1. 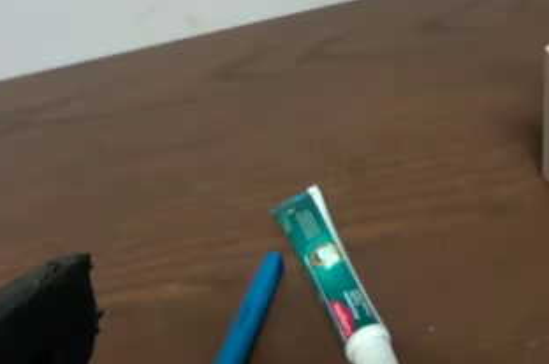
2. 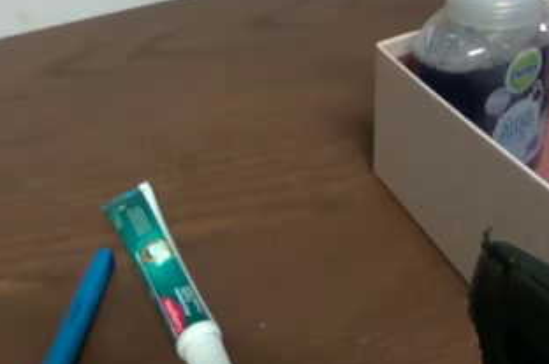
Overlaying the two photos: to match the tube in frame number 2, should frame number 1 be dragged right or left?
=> left
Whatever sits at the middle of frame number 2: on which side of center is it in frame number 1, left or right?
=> right
